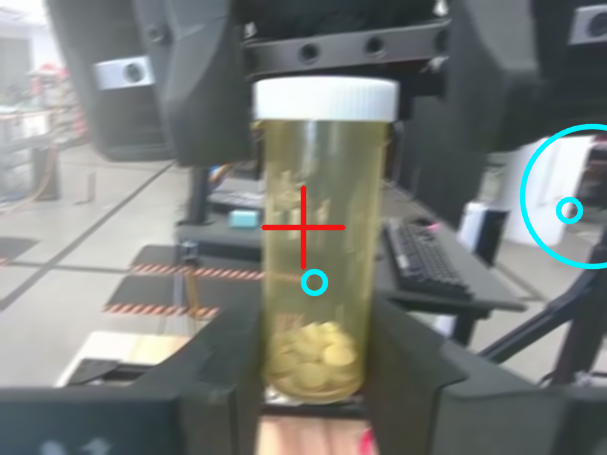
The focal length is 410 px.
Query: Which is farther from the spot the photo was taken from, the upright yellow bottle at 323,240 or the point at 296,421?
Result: point at 296,421
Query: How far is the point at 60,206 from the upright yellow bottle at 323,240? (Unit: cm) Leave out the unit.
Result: 433.8
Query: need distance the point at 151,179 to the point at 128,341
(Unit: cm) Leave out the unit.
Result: 462.5
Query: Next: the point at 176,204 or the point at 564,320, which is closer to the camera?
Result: point at 564,320
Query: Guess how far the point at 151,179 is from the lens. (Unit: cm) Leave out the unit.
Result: 498.1
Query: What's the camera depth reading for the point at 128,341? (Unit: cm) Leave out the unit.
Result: 71.1
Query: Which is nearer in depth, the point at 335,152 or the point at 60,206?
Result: point at 335,152
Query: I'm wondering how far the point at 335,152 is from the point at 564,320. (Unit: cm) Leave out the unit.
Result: 64.2
